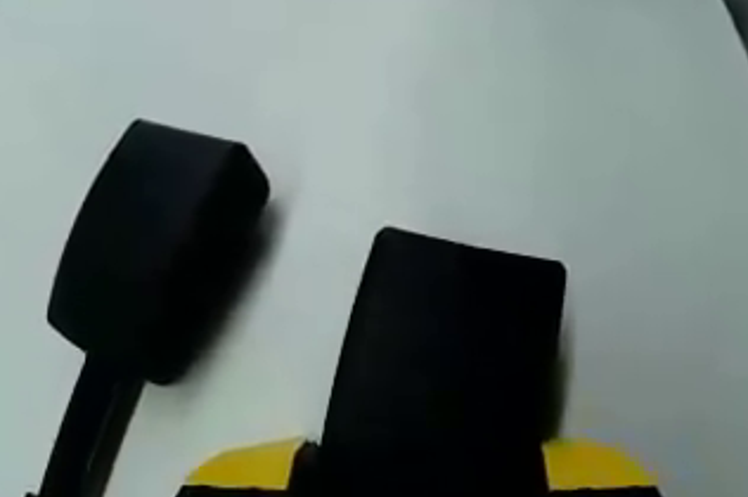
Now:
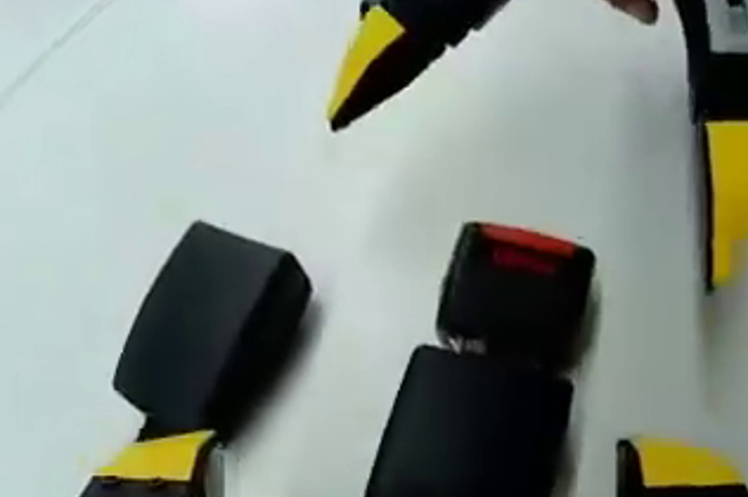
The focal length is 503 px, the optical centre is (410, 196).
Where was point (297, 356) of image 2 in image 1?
[256, 267]
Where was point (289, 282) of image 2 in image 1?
[242, 179]
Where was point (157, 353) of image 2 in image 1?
[92, 276]
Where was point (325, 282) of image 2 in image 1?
[284, 182]
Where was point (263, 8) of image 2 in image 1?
out of view
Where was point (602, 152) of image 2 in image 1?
[589, 39]
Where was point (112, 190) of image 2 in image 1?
[52, 106]
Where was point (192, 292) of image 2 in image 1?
[130, 199]
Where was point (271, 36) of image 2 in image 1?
out of view
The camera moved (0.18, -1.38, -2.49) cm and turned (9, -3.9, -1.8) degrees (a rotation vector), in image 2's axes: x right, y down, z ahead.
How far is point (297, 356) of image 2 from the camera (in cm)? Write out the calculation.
Same point in image 1: (256, 267)
Lens distortion: too large to triangulate
Estimated depth ≈ 17.6 cm
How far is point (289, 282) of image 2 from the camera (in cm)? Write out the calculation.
Same point in image 1: (242, 179)
Lens distortion: too large to triangulate
Estimated depth ≈ 17.2 cm
